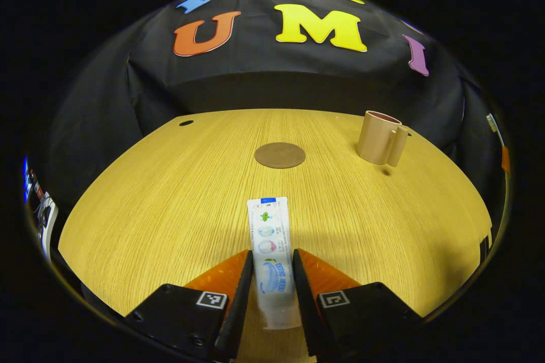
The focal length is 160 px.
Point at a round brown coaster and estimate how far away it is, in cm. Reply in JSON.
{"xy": [279, 155], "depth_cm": 31.3}
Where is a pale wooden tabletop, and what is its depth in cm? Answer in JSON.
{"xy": [164, 204], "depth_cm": 21.0}
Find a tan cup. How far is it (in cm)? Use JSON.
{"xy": [380, 137], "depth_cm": 24.2}
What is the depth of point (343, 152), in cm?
33.3
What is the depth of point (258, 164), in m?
0.291
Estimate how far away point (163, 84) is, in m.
0.423
